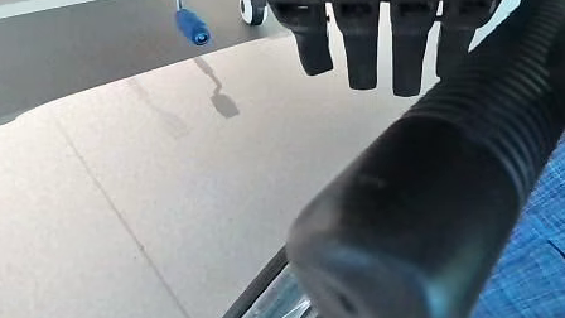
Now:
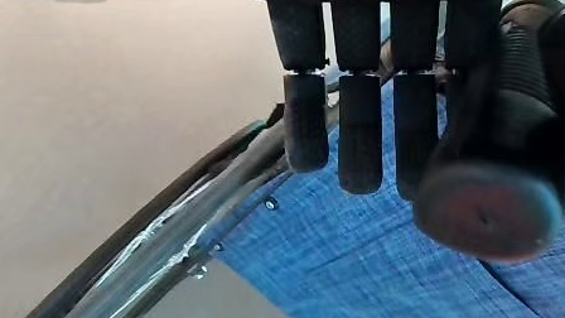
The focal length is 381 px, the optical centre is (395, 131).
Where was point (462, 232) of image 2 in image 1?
on the gripper
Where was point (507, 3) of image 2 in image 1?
out of view
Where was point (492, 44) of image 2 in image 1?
on the gripper
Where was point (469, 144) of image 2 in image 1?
on the gripper
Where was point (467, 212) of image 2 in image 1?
on the gripper
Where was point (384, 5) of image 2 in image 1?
on the gripper
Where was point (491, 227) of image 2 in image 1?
on the gripper
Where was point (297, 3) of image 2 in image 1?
on the gripper
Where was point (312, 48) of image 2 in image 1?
on the gripper
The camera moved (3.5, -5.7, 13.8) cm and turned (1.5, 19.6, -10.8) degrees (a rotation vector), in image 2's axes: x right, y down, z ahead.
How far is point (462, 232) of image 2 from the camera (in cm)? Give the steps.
Match in image 1: it moves with the camera, so can't triangulate
Depth by eye ≈ 7.1 cm
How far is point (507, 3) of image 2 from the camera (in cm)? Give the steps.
Match in image 1: out of view, so can't triangulate
Depth by eye ≈ 14.7 cm
